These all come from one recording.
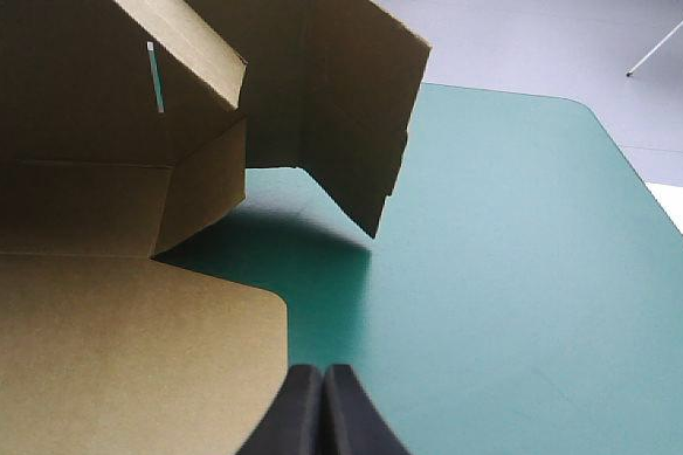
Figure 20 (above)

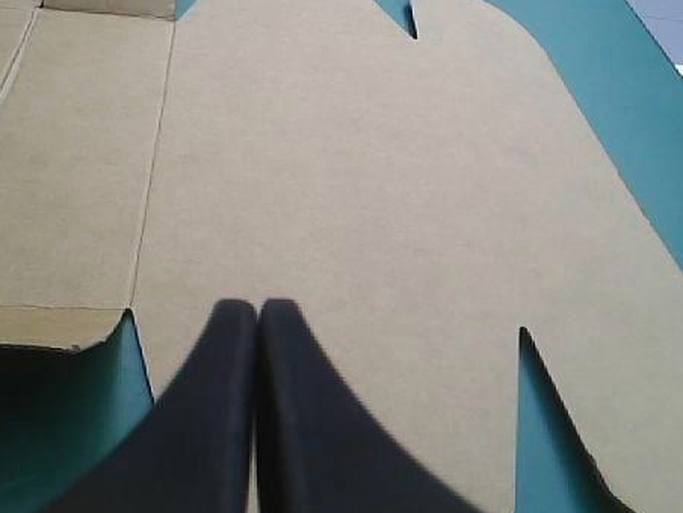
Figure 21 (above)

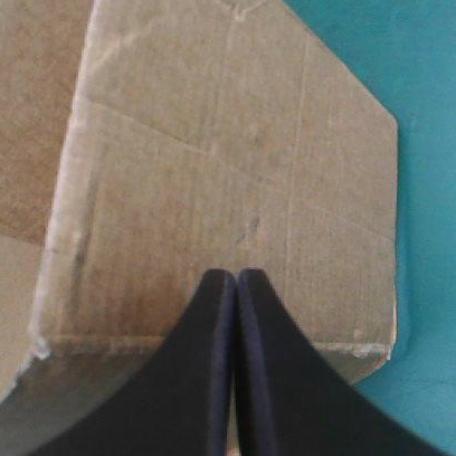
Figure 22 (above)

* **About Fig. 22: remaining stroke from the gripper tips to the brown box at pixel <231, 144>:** 3.5 cm.
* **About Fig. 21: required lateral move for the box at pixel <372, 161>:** Right.
